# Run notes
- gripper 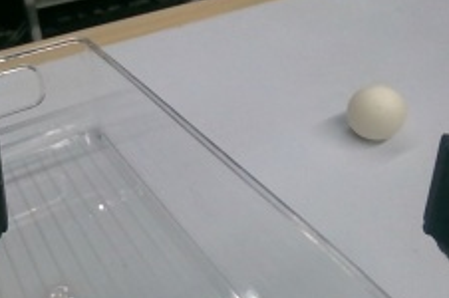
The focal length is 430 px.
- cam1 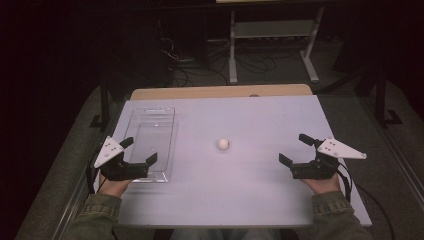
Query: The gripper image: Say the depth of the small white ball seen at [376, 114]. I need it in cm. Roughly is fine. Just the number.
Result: 30
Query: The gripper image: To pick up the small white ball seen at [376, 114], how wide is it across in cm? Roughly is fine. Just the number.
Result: 4
